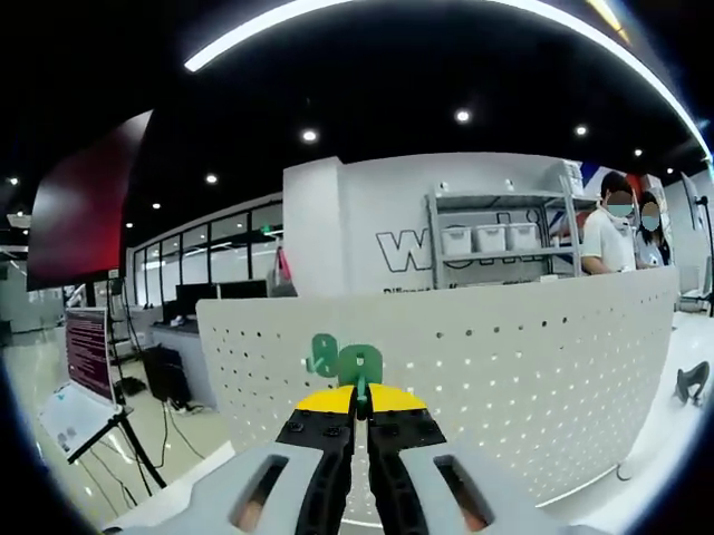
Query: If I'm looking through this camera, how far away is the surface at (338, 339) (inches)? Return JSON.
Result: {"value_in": 8.2}
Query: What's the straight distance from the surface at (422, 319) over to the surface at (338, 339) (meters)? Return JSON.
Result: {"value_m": 0.077}
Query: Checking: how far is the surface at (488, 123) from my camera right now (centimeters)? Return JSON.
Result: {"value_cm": 221.5}
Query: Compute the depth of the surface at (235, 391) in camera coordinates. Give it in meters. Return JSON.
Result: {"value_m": 0.247}
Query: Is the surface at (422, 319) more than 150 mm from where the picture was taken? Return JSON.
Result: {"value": true}
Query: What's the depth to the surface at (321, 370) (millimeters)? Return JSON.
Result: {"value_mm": 215}
